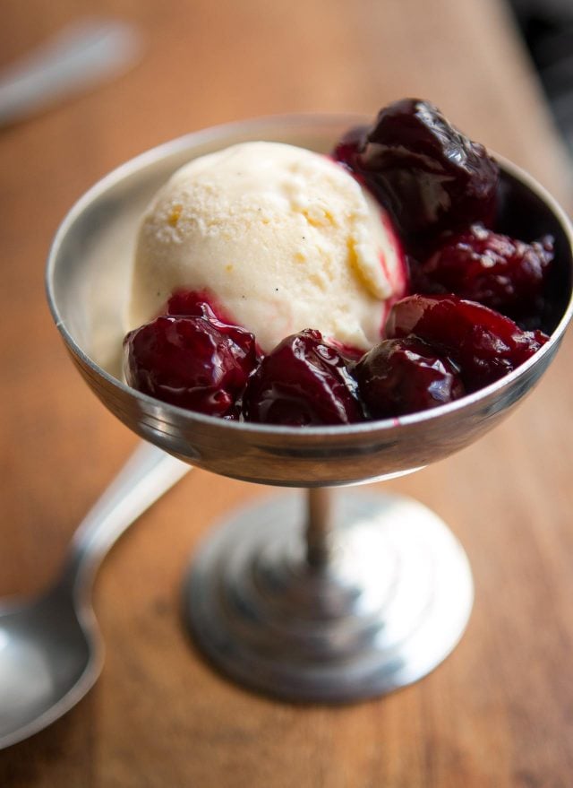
will need to grip the vanilla ice cream scoop, how wide is it
No need to be exact.
Answer:
5 centimetres
From this photo, how wide is the glass foot? No need to be exact.
Answer:
6 centimetres
What is the length of the dark cherry @ 423,170 at its widest or tallest, whichever is longer? No need to be exact.
Answer:
3 centimetres
How far does the camera sit from the glass stem? No need to be exact.
Answer:
28 centimetres
Give the depth of the spoon handle @ 120,510 relative to the camera. No need to be exact.
Answer:
29 centimetres
What's the straight distance from the glass foot @ 332,599 over to the dark cherry @ 423,170? No need to be exact.
Answer:
9 centimetres
Need depth of the vanilla ice cream scoop from the camera. No need to be exact.
Answer:
25 centimetres
